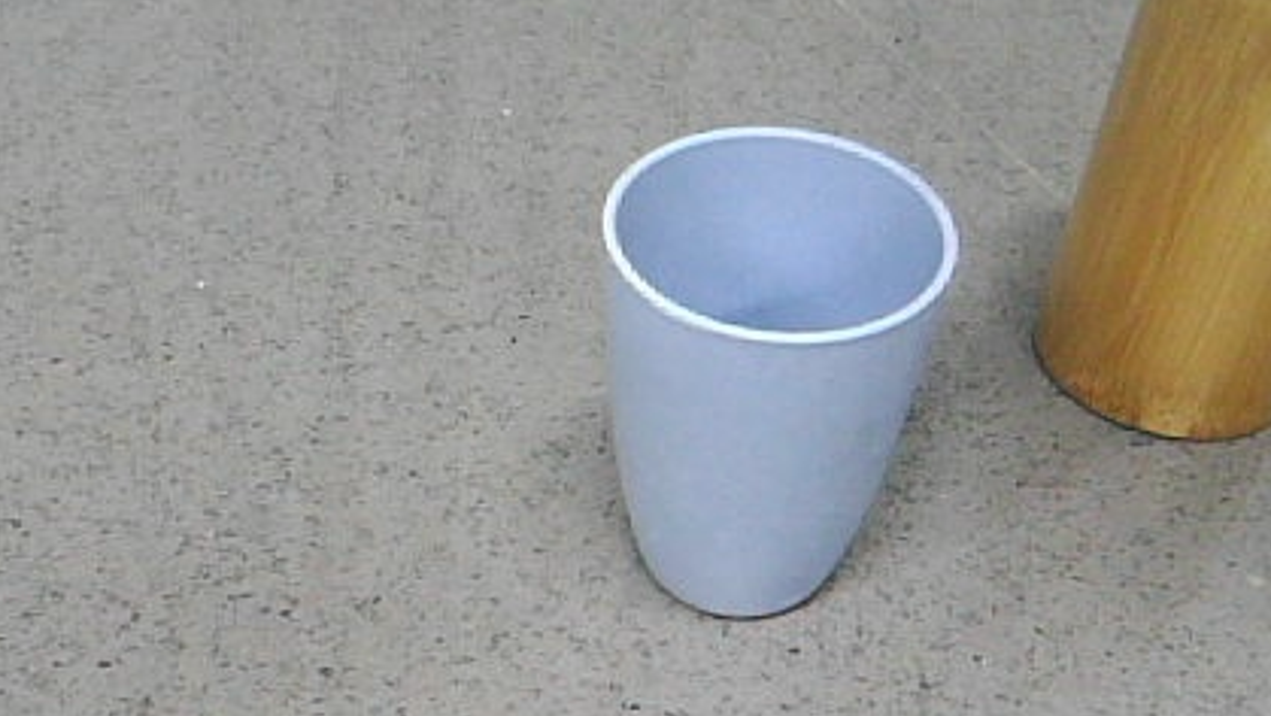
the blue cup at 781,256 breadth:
6.9 cm
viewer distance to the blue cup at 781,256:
37.1 cm
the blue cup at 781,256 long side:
11.9 cm
